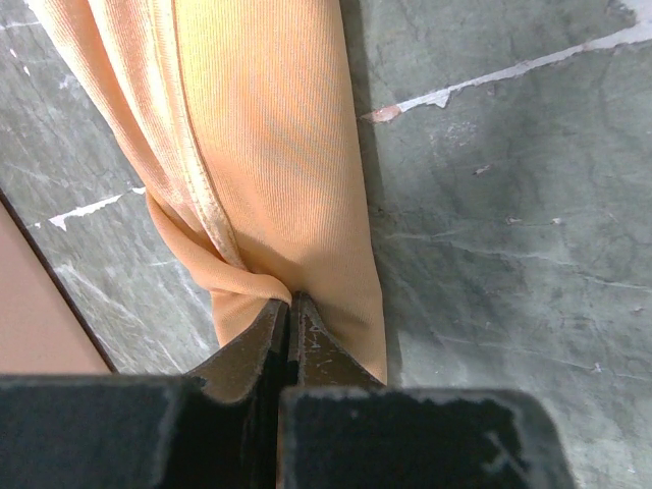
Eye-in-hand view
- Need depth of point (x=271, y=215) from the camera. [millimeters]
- 122 mm
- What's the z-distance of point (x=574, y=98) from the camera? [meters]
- 0.09 m
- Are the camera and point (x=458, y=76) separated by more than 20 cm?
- no
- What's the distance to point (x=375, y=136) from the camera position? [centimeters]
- 11 cm
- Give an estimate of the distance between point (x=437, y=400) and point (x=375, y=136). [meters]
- 0.09 m
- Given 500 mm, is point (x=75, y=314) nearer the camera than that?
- yes
